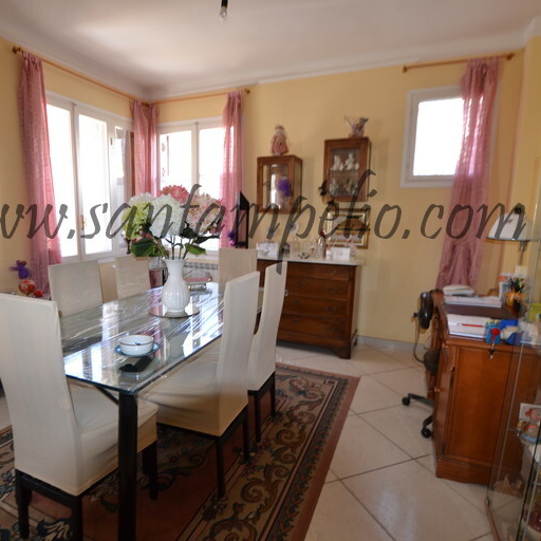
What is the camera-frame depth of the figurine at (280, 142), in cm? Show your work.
Edges: (279, 124), (279, 155)
Physical size parallel to the image plane ≈ 31.3 cm
Apparent size = 155 - 124 = 31 px
Focal length ≈ 340 px
Distance from the camera = focal length · physical size / apparent size = 340 · 31.3 / 31 = 343.3 cm
